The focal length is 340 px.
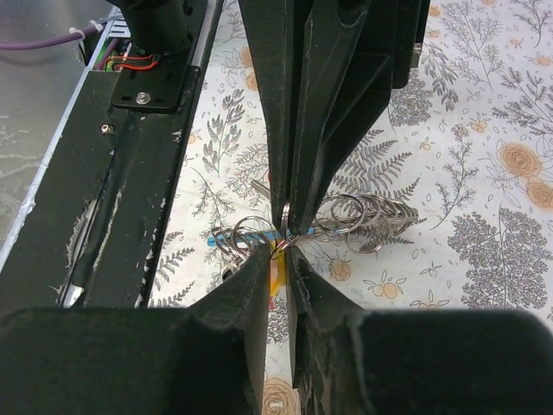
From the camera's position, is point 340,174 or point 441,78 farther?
point 441,78

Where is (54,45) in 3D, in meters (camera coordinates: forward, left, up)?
(0.383, 0.259, 0.190)

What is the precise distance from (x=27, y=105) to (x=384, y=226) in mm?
384

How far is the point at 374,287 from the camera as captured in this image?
0.28 m

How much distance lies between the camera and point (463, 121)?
0.35m

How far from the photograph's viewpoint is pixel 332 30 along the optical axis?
10.3 centimetres

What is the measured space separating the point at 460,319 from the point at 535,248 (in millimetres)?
333

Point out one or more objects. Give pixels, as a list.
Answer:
- keyring (346, 214)

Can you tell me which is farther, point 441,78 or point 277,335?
point 441,78

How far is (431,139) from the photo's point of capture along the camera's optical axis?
34.3cm

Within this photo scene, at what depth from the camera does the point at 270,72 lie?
0.11 metres

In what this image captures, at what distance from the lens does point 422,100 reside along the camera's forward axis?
0.37m

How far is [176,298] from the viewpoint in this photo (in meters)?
0.27

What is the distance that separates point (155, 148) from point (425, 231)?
0.873 ft

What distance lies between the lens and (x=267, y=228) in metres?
0.30

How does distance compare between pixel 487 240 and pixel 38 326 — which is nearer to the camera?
pixel 38 326

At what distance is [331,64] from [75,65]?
388mm

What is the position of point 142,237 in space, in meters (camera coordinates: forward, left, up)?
(0.294, 0.120, -0.023)
